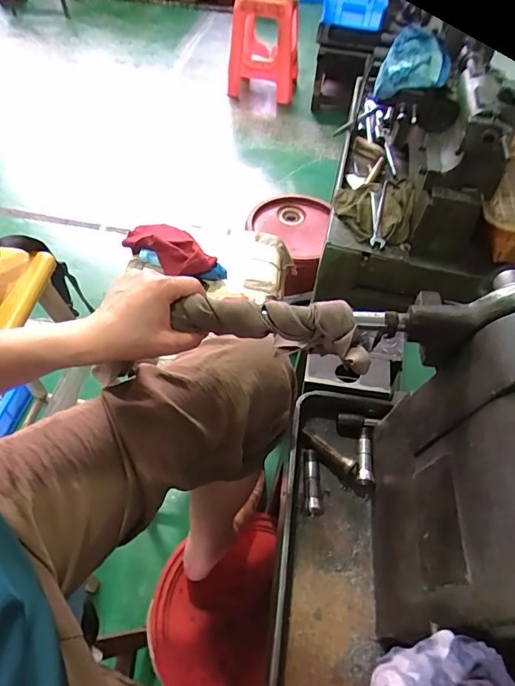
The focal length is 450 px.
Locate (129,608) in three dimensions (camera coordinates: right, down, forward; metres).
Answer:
(-0.286, 0.595, 0.998)

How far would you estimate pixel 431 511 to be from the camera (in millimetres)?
386

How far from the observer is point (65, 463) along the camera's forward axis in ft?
1.264

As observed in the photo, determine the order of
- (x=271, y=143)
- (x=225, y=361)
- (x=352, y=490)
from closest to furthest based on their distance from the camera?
(x=225, y=361)
(x=352, y=490)
(x=271, y=143)

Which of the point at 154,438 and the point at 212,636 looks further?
the point at 212,636

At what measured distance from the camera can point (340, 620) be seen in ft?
1.496

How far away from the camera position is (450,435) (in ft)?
1.249

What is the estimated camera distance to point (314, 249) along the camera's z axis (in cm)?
121.5

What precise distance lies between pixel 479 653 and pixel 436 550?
0.101m

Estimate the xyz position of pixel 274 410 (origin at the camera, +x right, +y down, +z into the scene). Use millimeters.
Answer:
(20, 76, 502)

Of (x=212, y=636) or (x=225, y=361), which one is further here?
(x=212, y=636)

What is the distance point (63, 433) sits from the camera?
40.3cm

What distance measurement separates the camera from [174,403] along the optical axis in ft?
1.430

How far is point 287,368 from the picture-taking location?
0.499 m

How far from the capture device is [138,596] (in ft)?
3.322

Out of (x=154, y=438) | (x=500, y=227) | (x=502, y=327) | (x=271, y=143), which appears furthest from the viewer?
(x=271, y=143)

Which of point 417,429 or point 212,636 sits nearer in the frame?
point 417,429

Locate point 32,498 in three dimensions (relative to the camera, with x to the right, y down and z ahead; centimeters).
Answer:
(-18.6, 12.9, 36.8)

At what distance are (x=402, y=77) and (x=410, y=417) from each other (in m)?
0.564

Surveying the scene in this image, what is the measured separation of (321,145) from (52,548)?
7.287 ft

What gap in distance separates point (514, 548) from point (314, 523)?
0.847 ft

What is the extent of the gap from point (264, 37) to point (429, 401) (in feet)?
7.664

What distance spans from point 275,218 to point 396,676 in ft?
4.124
